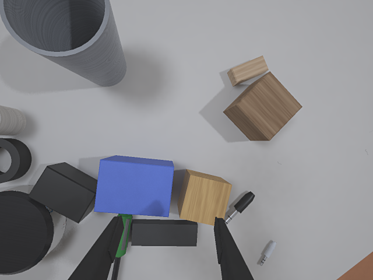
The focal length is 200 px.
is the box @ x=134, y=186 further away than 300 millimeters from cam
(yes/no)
No.

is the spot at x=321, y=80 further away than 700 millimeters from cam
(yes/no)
No.

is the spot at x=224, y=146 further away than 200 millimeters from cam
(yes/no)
Yes.

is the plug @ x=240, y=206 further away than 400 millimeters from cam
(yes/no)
No.

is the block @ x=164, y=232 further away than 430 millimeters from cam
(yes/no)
No.

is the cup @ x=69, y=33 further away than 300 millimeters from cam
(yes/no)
No.

